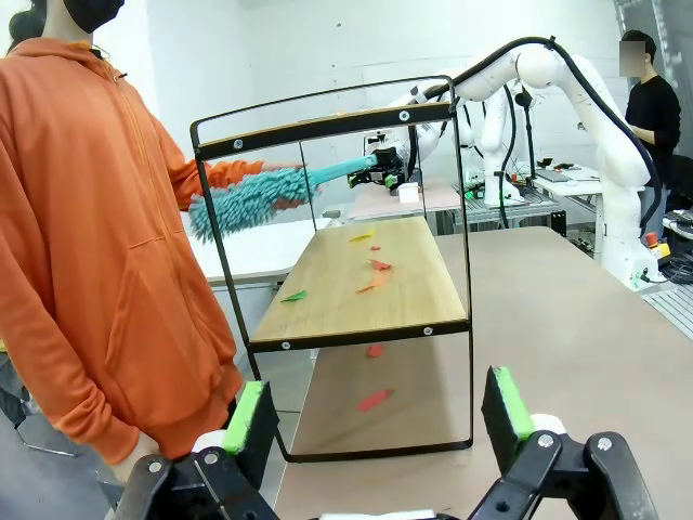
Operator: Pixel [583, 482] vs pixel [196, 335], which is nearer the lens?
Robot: pixel [583, 482]
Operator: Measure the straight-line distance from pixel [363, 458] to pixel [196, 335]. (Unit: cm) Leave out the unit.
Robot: 33
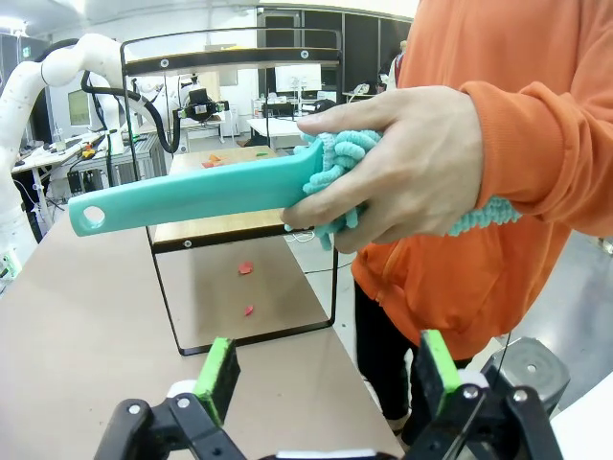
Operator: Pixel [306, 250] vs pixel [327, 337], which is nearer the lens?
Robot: pixel [327, 337]
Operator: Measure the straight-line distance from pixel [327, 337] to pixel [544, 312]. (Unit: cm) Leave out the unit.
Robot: 177
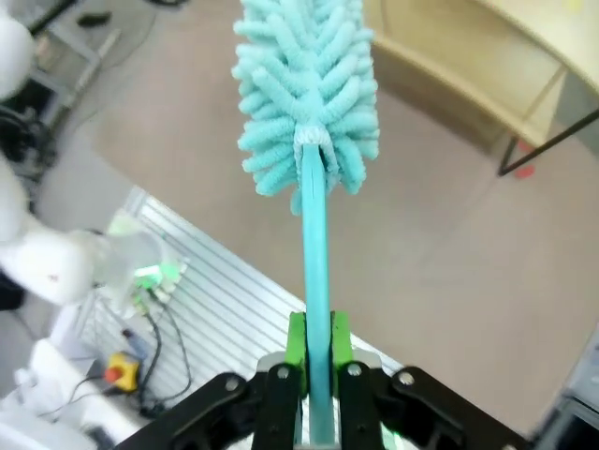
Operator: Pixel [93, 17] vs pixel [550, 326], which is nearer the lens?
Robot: pixel [550, 326]
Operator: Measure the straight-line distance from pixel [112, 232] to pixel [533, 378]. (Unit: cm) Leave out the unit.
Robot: 104
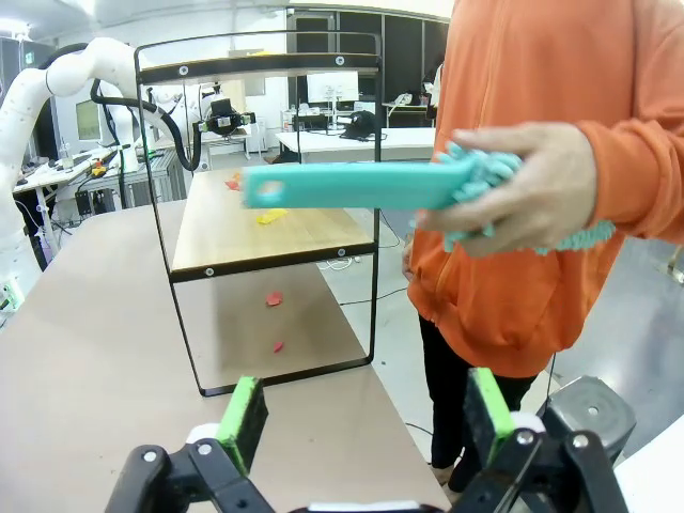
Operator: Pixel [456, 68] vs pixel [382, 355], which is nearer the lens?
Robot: pixel [456, 68]
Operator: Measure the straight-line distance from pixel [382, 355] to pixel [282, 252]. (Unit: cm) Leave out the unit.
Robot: 145
